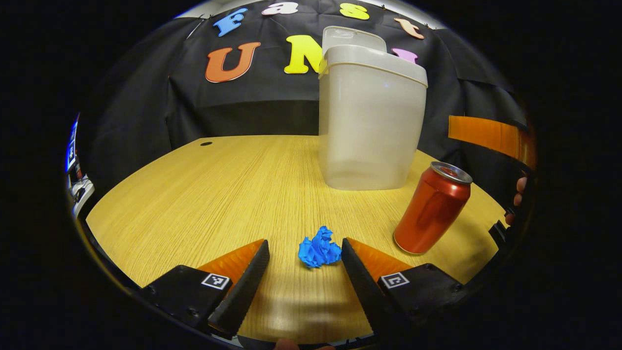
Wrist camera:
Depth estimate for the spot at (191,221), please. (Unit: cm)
16.4 cm.
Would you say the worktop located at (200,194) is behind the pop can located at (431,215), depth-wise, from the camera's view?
Yep.
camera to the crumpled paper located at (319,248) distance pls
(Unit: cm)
13.9 cm.
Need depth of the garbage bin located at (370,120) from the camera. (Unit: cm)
21.3 cm.
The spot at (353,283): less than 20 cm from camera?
Yep.
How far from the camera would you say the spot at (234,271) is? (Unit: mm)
81 mm.
